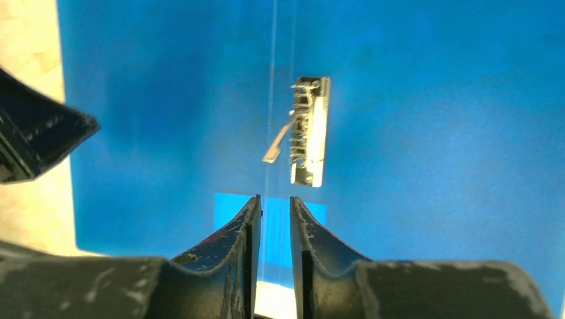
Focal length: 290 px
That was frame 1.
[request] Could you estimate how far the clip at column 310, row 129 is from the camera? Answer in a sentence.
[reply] The z-distance from the camera to the clip at column 310, row 129 is 26.9cm.
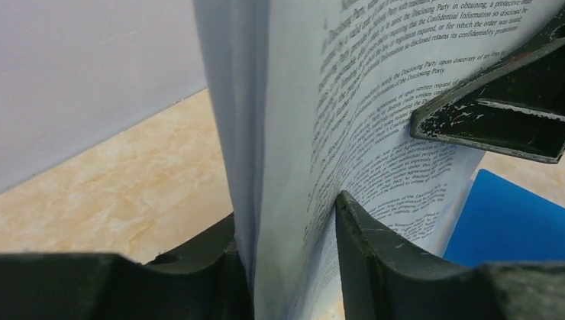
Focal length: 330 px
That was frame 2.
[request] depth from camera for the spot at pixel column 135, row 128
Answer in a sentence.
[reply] From the lens, the spot at pixel column 135, row 128 is about 38.0cm away.
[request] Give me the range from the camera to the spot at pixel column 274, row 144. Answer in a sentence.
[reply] The spot at pixel column 274, row 144 is at a depth of 8.2cm.
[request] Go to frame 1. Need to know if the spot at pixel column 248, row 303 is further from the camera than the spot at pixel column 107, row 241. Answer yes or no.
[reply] No.
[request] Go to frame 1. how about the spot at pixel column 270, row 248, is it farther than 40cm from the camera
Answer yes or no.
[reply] No.
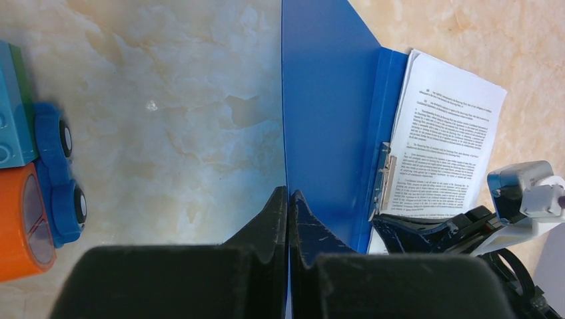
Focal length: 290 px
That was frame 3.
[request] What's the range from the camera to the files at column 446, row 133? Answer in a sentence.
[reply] The distance between the lens and the files at column 446, row 133 is 39.7cm.
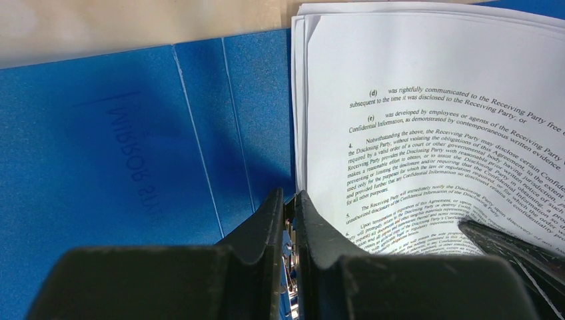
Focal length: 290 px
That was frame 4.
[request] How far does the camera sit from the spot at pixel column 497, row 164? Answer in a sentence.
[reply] Along the camera's viewing axis, the spot at pixel column 497, row 164 is 19.4cm out.
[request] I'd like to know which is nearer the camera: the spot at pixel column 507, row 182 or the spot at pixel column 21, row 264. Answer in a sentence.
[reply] Between the spot at pixel column 507, row 182 and the spot at pixel column 21, row 264, the one that comes first in depth is the spot at pixel column 21, row 264.
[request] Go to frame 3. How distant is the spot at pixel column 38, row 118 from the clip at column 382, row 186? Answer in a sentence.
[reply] A string stretched from the clip at column 382, row 186 to the spot at pixel column 38, row 118 would measure 33.1cm.
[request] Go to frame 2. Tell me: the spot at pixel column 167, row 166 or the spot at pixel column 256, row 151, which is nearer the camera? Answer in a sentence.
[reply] Comparing the spot at pixel column 167, row 166 and the spot at pixel column 256, row 151, the smaller distance from the camera belongs to the spot at pixel column 256, row 151.
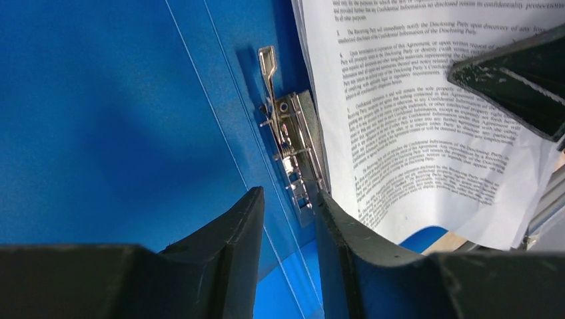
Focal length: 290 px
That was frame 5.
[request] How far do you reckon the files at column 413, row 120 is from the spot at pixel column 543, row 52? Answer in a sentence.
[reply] In the real scene, the files at column 413, row 120 and the spot at pixel column 543, row 52 are separated by 9.3cm, point to point.
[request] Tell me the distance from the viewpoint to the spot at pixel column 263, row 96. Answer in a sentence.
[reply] The range from the camera to the spot at pixel column 263, row 96 is 18.2cm.
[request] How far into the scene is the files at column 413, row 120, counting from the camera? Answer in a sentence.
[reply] The range from the camera to the files at column 413, row 120 is 24.2cm.
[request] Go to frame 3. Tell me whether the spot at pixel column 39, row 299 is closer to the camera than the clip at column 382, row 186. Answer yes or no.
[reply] Yes.
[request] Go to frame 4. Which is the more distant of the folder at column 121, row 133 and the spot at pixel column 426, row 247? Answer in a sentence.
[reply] For the folder at column 121, row 133 versus the spot at pixel column 426, row 247, the deeper object is the spot at pixel column 426, row 247.
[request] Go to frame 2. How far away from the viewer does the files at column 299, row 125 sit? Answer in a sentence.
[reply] From where the picture was taken, the files at column 299, row 125 are about 8.7cm away.
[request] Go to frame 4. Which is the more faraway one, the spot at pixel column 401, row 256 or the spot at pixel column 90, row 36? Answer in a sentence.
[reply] Of the spot at pixel column 401, row 256 and the spot at pixel column 90, row 36, the one farther from the camera is the spot at pixel column 90, row 36.
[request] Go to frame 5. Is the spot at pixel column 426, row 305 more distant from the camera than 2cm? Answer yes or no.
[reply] Yes.
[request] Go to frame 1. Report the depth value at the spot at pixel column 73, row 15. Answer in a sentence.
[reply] The spot at pixel column 73, row 15 is at a depth of 31.0cm.
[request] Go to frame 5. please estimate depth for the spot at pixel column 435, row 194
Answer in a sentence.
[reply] The spot at pixel column 435, row 194 sits 27.8cm from the camera.
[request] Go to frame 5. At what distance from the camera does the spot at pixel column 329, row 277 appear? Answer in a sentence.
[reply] As far as I can tell, the spot at pixel column 329, row 277 is 9.1cm from the camera.
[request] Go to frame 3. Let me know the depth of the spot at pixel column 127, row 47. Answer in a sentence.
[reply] The distance from the camera to the spot at pixel column 127, row 47 is 20.6cm.
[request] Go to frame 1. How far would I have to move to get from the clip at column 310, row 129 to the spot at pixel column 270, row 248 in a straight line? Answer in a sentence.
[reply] As the crow flies, the clip at column 310, row 129 to the spot at pixel column 270, row 248 is 12.9cm.
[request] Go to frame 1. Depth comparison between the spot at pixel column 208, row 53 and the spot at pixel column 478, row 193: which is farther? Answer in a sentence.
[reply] Of the spot at pixel column 208, row 53 and the spot at pixel column 478, row 193, the one sitting further away is the spot at pixel column 208, row 53.
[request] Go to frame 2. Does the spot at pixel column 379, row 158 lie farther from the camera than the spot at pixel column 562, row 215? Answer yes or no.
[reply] No.
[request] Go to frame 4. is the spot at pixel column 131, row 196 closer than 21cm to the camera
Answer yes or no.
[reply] Yes.
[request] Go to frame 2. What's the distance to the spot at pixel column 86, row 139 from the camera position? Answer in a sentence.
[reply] The camera is separated from the spot at pixel column 86, row 139 by 36.7cm.
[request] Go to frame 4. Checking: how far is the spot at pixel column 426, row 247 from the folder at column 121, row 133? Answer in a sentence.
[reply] Taking depth into account, the spot at pixel column 426, row 247 and the folder at column 121, row 133 are 23.0cm apart.
